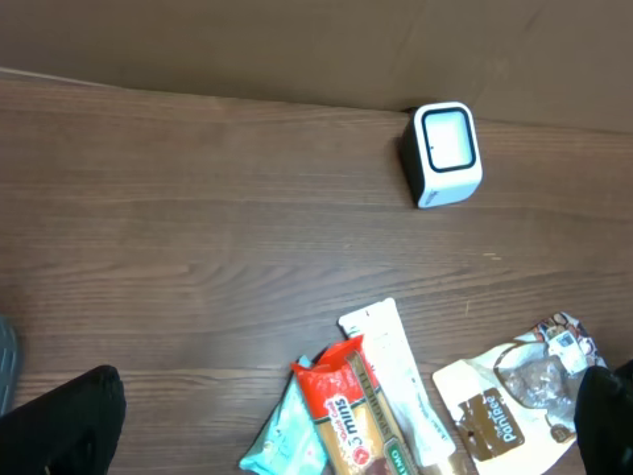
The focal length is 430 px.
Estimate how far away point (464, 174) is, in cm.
57.8
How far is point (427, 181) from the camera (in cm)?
56.7
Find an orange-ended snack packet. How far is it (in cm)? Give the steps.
Pixel: (358, 428)
Opposite edges: (318, 432), (386, 404)
Apparent span = sqrt((386 - 318)**2 + (432 - 404)**2) = 74 px
True span ~ 8.0 cm
Distance from the camera = focal length * true span / apparent span = 430 * 8.0 / 74 = 46.5 cm
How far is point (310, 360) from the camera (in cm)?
51.5
